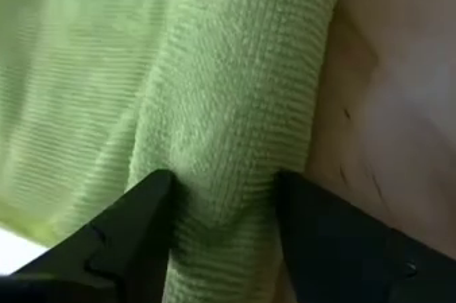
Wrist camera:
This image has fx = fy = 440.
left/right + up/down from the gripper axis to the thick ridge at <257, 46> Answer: right: 0.006 m, up: 0.035 m
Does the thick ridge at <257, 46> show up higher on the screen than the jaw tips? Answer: yes
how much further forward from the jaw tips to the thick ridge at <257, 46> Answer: approx. 0.009 m
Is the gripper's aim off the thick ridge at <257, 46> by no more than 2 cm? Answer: no
